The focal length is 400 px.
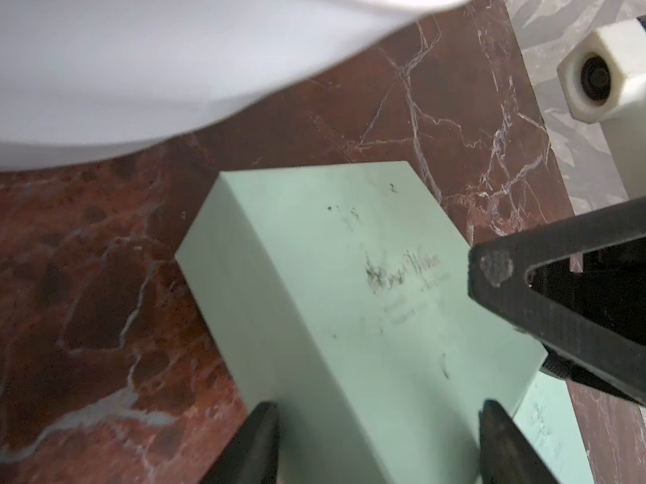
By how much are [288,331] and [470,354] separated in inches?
2.27

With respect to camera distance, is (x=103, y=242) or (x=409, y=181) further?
(x=409, y=181)

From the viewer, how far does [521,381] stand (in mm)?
125

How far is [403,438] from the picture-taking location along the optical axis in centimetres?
8.8

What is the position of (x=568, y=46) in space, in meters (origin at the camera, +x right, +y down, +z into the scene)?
(0.297, -0.220, 0.425)

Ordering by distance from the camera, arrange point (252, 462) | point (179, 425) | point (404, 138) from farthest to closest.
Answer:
1. point (404, 138)
2. point (179, 425)
3. point (252, 462)

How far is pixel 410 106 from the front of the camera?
0.787 ft

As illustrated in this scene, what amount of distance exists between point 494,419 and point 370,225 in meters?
0.061

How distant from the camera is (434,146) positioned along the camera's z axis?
0.830 ft

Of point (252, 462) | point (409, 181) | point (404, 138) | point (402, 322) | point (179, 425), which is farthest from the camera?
point (404, 138)

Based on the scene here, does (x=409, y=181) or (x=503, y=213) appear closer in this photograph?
(x=409, y=181)

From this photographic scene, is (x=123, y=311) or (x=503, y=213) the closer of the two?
(x=123, y=311)

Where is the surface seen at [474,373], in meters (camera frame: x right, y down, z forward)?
(0.044, 0.035, 0.114)

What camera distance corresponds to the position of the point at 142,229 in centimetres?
13.2

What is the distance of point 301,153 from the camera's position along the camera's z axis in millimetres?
177

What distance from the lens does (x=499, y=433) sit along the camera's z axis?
82mm

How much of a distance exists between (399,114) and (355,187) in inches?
4.60

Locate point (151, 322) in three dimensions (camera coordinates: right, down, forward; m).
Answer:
(-0.049, 0.021, 0.130)

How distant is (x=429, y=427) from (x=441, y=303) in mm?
39

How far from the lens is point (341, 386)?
8.8 centimetres

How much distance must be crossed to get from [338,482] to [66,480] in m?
0.070

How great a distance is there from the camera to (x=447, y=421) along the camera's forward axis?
0.098 m

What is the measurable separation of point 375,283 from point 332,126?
0.103 meters
